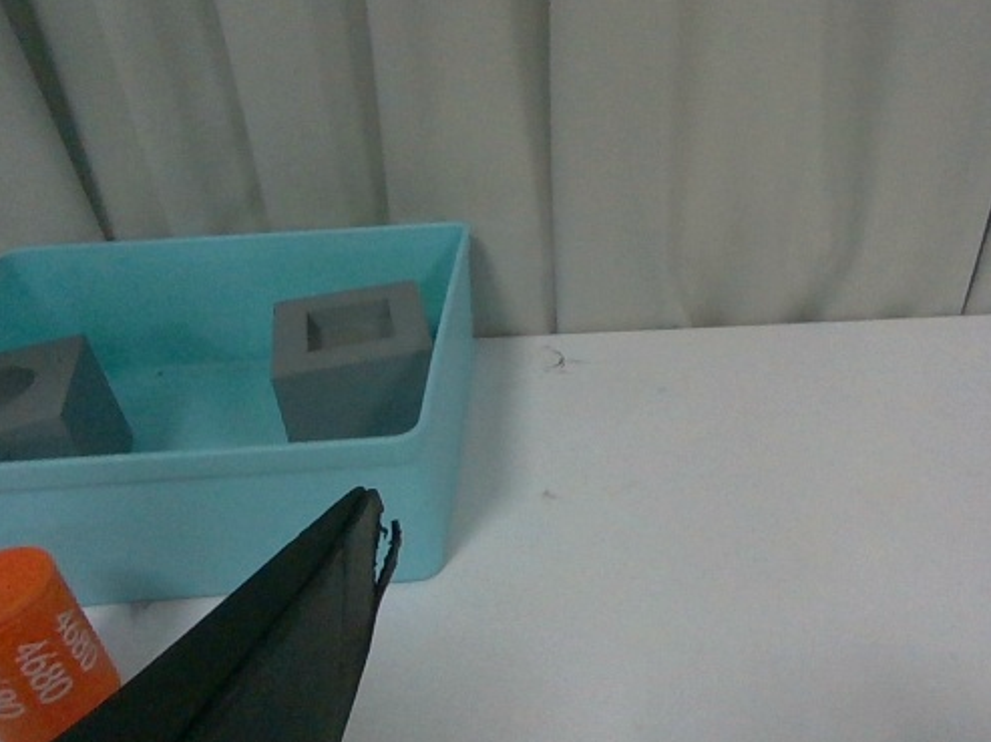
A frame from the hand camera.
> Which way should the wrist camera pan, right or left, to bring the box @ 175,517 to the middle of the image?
left
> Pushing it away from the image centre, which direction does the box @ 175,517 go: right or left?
left
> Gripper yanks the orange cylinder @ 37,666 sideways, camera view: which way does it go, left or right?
right
